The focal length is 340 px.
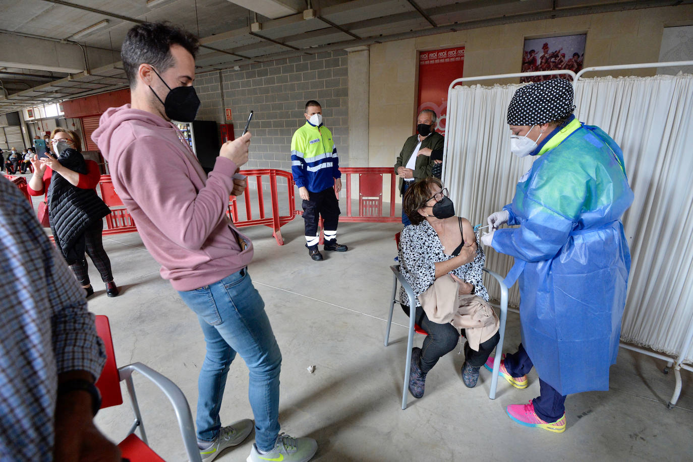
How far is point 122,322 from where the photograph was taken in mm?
2732

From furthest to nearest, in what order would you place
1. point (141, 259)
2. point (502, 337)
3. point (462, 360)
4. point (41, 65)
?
point (41, 65) > point (141, 259) > point (462, 360) > point (502, 337)

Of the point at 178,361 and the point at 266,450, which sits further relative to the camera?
the point at 178,361

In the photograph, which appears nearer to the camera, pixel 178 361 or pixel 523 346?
pixel 523 346

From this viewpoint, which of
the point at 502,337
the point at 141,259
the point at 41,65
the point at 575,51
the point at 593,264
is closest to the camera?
the point at 593,264

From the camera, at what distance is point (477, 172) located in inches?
100

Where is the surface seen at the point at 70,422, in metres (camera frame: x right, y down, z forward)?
(-0.41, 0.29, 0.51)

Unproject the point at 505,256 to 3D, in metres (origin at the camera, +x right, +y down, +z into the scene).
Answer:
(1.22, 0.20, 2.62)

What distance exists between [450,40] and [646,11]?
8.34ft

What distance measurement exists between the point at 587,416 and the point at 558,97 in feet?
5.26

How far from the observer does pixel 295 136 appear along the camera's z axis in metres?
3.72

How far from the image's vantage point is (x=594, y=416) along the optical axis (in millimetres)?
1767

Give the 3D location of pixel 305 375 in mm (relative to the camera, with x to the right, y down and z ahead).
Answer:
(-255, 897, 2111)

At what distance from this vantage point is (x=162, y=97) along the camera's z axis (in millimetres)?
1079

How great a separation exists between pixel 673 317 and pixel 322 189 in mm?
3073

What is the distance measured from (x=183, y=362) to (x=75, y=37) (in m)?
8.87

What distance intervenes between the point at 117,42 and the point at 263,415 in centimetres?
1006

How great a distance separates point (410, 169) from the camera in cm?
371

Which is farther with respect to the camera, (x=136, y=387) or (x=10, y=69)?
(x=10, y=69)

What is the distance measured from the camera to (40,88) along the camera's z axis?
1135 centimetres

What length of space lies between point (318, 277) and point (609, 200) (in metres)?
2.61

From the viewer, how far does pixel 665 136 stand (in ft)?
6.23

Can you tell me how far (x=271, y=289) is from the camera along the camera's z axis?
3.24 m
